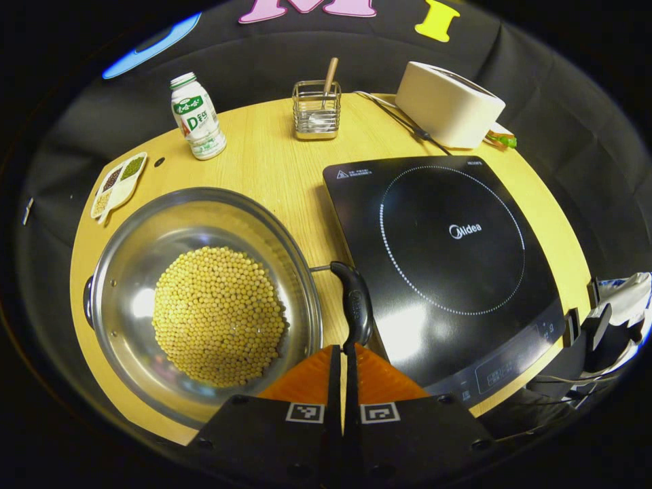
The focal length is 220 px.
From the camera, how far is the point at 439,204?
205 millimetres

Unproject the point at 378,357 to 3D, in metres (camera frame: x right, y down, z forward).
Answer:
(0.030, 0.076, 0.111)

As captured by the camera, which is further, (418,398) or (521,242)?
(521,242)

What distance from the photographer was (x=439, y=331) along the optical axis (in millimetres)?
151

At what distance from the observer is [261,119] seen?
1.254ft

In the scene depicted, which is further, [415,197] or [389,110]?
[389,110]

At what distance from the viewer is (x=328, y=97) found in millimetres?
256

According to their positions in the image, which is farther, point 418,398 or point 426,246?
point 426,246

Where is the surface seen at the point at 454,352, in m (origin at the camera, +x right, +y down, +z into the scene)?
(0.109, 0.106, 0.142)

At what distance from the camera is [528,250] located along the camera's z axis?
17.8cm

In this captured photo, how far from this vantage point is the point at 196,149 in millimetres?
293

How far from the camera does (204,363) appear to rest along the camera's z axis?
0.588 ft

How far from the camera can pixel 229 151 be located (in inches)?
13.17

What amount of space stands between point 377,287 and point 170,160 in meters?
0.468

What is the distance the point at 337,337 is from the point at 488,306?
0.154 metres

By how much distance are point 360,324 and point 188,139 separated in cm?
38.7

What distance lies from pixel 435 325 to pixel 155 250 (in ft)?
1.067
